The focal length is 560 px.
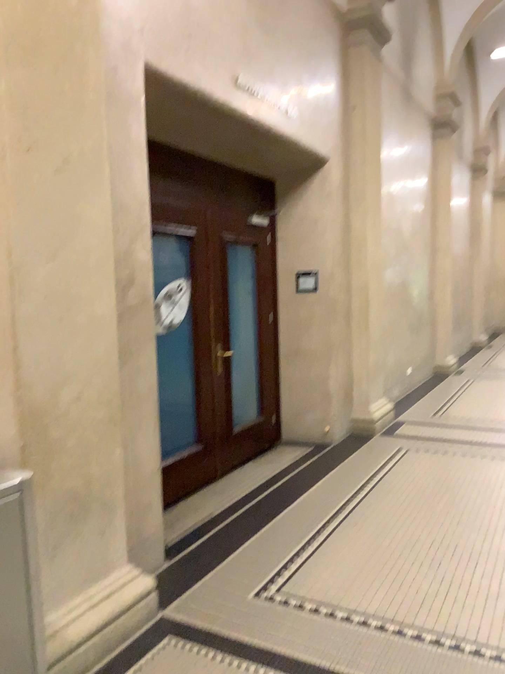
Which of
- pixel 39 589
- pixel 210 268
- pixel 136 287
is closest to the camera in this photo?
pixel 39 589

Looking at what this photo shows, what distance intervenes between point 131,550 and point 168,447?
129 centimetres

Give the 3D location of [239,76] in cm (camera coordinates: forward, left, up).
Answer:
(387, 10, 178)

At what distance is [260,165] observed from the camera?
4.91 meters

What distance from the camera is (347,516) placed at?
3.76 meters

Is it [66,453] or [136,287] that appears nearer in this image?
[66,453]

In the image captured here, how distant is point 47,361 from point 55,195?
65 cm

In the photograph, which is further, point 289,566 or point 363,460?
point 363,460

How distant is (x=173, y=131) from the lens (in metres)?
3.78

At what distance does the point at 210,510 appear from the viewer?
389cm

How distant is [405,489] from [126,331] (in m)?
2.51

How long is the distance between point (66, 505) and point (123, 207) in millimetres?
1444

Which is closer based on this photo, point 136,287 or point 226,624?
point 226,624

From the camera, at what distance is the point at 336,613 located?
261 centimetres

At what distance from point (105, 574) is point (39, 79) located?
2074mm

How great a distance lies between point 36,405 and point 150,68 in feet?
6.32

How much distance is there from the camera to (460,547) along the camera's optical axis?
10.7 ft

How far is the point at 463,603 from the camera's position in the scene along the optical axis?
267 centimetres

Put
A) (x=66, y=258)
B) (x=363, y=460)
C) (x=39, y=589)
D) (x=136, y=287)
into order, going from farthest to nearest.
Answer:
(x=363, y=460)
(x=136, y=287)
(x=66, y=258)
(x=39, y=589)

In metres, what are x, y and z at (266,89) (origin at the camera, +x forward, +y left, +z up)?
(4.23, -0.09, 1.85)

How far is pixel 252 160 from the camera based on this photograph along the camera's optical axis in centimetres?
472

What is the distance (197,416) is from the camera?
441 cm

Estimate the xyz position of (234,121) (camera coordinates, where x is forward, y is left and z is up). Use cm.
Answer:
(390, 13, 148)
